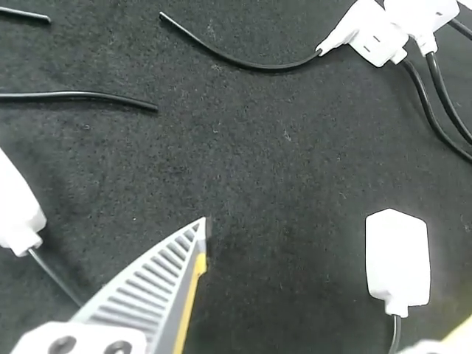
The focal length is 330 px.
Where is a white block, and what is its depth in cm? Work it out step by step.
Location: (397, 254)
Edge pixels: (393, 210), (401, 317)
Span in the image = sqrt((401 - 393)^2 + (317 - 210)^2) = 107 px
Actual span ≈ 5.8 cm
Depth = focal length * actual span / span in the image = 330 * 5.8 / 107 = 17.9 cm
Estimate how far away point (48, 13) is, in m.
0.19
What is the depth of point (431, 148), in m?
0.26
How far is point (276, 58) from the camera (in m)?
0.24
